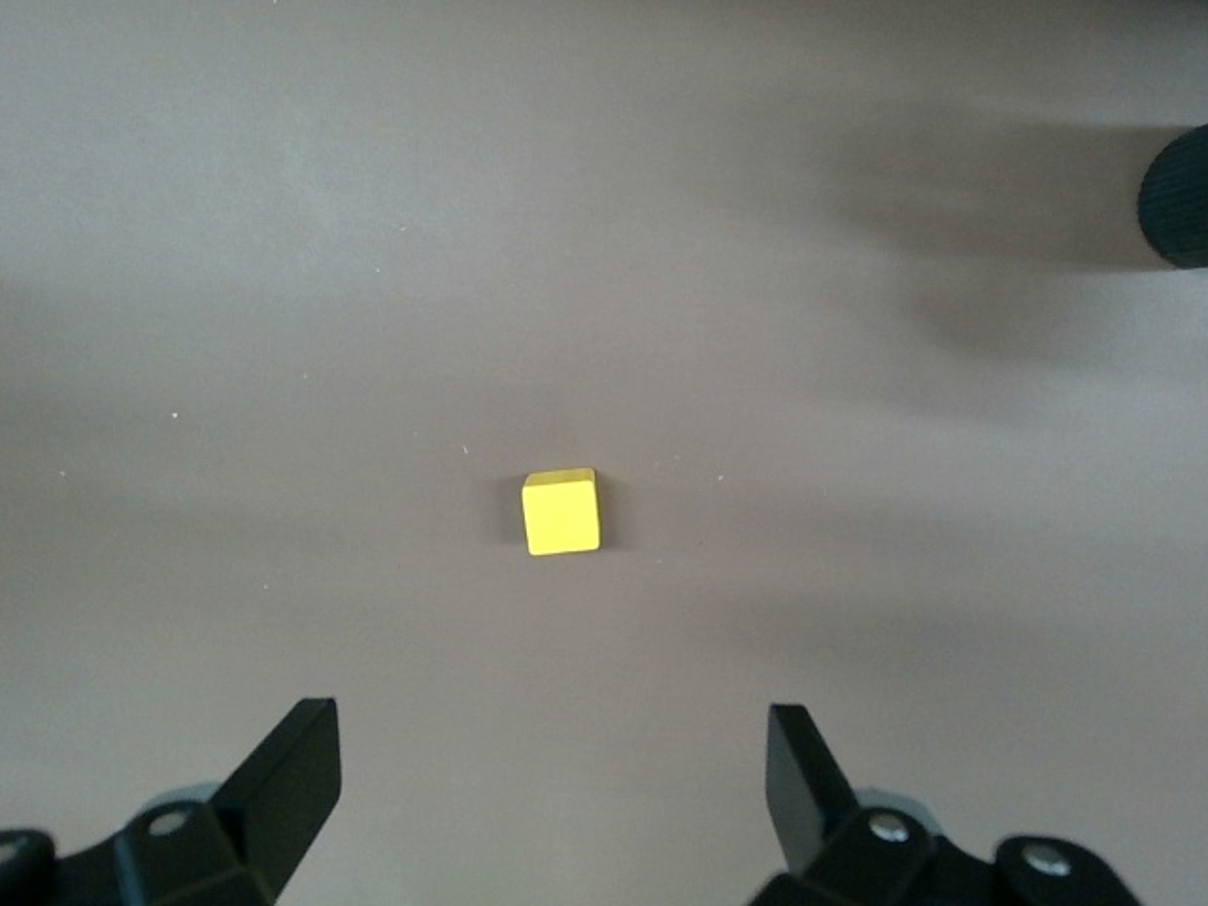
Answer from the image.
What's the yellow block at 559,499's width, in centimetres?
Something like 5.0 cm.

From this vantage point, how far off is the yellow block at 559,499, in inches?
About 19.8 in.

